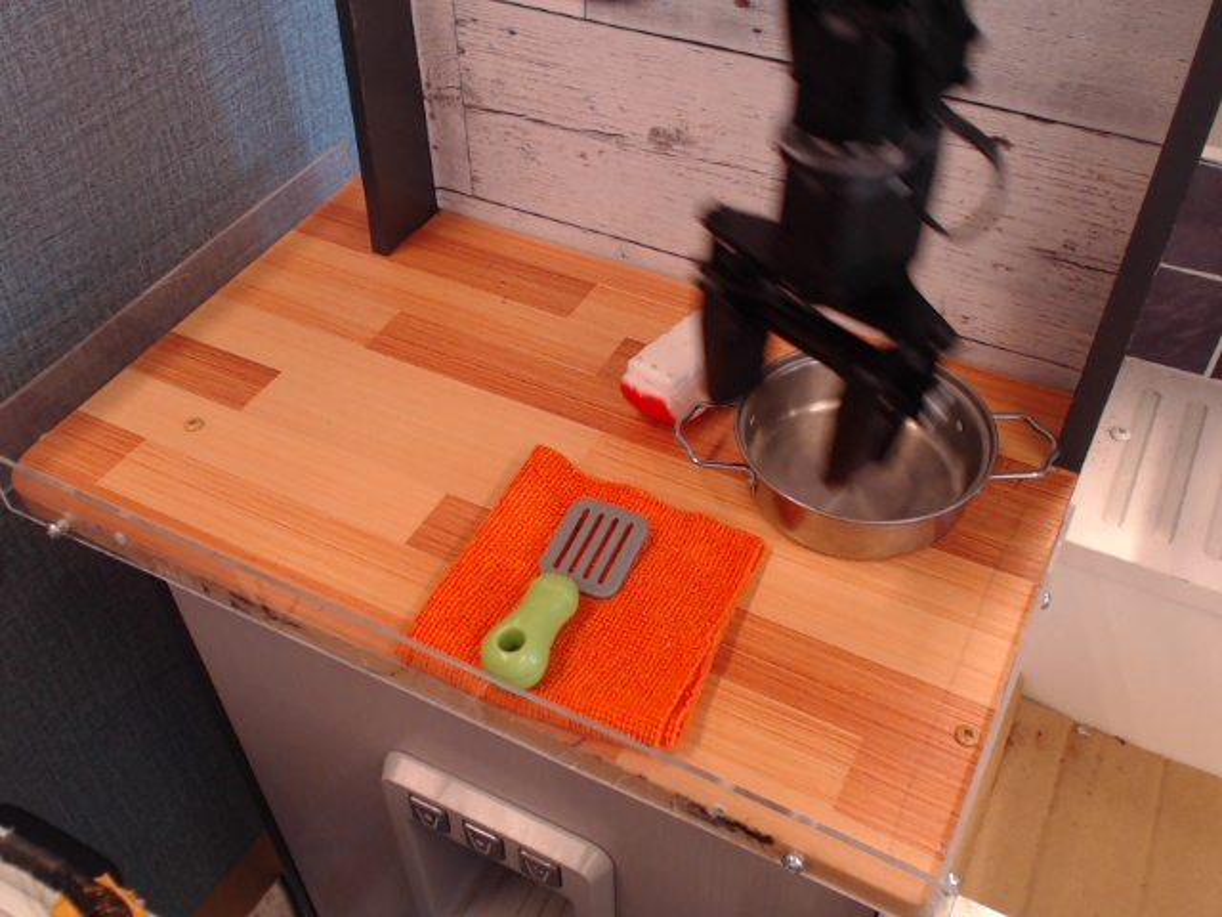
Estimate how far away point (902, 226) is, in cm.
36.8
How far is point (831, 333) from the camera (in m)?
0.381
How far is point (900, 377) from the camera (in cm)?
36.1
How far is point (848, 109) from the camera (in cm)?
33.1
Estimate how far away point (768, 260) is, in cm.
38.1
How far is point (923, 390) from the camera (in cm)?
35.8
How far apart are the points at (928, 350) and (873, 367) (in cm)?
1.9
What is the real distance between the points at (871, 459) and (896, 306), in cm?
6.0
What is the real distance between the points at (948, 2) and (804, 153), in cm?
5.5
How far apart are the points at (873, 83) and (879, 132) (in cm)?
1.5
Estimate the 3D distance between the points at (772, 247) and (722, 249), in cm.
2.5
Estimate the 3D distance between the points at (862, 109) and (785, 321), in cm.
8.4
